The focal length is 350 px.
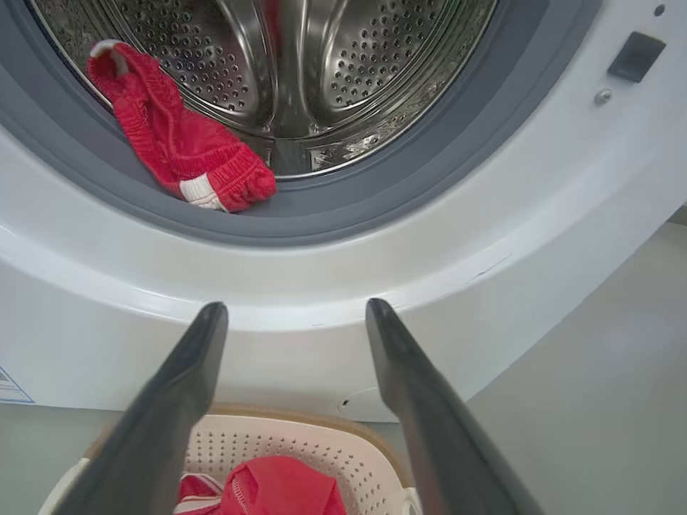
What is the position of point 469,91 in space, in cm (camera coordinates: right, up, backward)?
(7.7, 10.1, -22.4)

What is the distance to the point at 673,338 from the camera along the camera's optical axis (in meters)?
0.840

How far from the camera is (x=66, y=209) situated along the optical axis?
0.218 metres

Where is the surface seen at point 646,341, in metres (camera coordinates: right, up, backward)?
(0.672, -0.188, -0.806)

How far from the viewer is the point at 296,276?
285 mm

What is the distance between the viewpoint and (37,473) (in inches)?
13.40

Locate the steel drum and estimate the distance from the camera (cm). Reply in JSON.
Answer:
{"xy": [308, 64], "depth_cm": 49.4}

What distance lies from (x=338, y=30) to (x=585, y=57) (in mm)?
366

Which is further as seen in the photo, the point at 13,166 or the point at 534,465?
the point at 534,465

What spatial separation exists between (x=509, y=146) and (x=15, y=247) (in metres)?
0.341

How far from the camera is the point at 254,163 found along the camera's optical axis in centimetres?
23.6

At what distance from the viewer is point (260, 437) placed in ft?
1.154

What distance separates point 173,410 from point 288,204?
20.9 centimetres

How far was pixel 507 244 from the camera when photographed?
27.0 centimetres

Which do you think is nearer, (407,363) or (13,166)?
(407,363)

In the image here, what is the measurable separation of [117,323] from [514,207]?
0.324 metres

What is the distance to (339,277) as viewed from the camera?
289 mm

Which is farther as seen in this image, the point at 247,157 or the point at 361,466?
the point at 361,466
